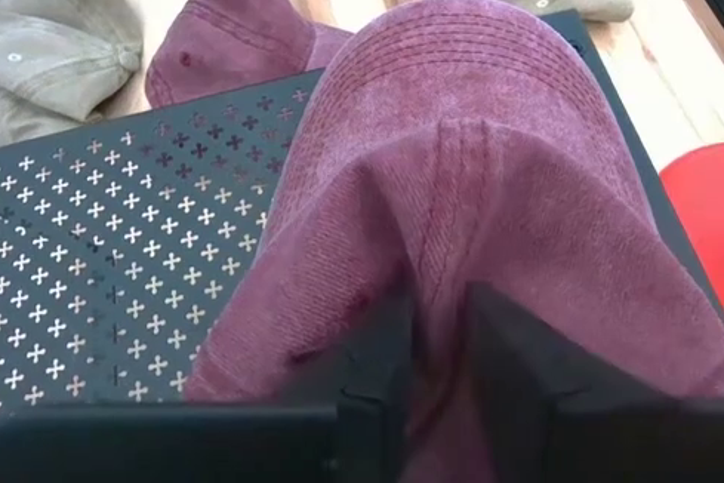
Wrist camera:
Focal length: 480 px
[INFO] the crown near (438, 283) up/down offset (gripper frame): up 0.01 m
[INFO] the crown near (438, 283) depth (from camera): 0.09 m
